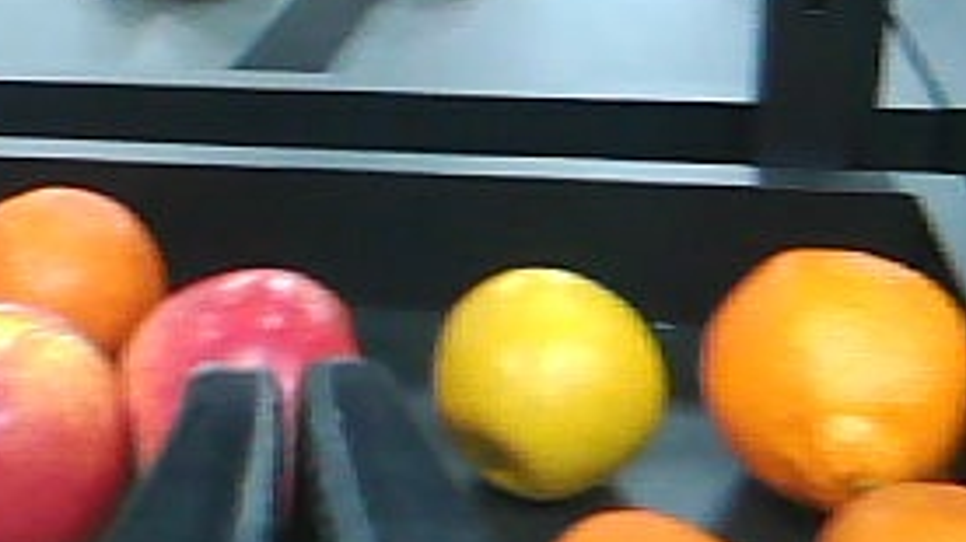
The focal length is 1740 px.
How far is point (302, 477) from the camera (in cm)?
10.3
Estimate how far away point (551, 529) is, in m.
0.63
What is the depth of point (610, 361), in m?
0.62
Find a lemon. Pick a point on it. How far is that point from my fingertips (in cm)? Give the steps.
Where the fingertips would meet: pixel (294, 493), depth ≈ 12.0 cm
Lemon: pixel (551, 379), depth ≈ 61.2 cm
Ahead = object depth - fingertip depth = 61.2 - 12.0 = 49.2 cm
Right of the fingertips ≈ 9.1 cm
Down from the fingertips ≈ 8.2 cm
Total distance = √(ahead² + right² + down²) = √(49.2² + 9.1² + 8.2²) = 50.7 cm
